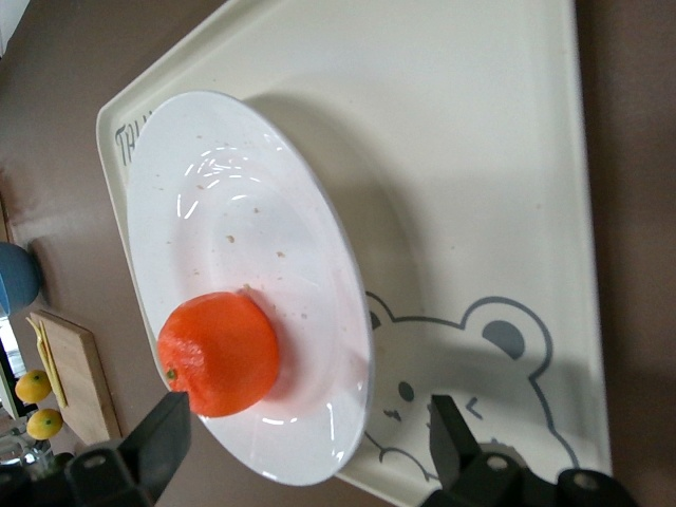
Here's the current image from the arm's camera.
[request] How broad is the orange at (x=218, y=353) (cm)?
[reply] Best guess: 6.5cm.
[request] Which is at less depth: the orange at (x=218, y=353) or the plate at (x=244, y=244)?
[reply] The orange is closer.
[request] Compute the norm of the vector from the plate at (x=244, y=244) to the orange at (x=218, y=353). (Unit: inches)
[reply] The distance is about 2.7in.
